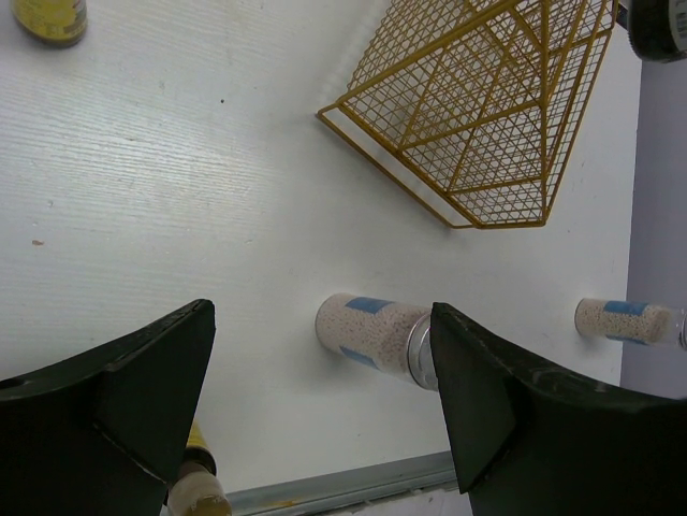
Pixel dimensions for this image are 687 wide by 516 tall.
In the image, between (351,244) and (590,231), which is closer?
(351,244)

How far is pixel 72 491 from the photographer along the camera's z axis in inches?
2.89

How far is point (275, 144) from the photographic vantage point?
0.388m

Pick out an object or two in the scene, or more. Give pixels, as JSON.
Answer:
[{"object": "basket", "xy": [483, 118]}]

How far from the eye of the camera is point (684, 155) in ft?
2.376

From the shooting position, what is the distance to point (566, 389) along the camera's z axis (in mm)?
72

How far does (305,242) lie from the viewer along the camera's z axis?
0.407m

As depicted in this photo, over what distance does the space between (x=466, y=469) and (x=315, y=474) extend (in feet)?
1.173

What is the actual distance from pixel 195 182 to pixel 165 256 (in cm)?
6.7

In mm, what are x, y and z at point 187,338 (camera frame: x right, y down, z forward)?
(-44, 22, 124)

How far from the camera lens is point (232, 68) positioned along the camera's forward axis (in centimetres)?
36.6

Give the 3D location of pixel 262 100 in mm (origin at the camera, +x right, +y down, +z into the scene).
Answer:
(-66, -146, 381)

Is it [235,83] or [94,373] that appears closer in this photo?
[94,373]

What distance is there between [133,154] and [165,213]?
5.1 centimetres

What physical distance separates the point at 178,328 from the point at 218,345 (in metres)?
0.261

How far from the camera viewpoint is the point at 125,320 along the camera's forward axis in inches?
12.94

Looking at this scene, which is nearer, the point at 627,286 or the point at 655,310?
the point at 655,310

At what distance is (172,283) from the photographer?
0.346 m
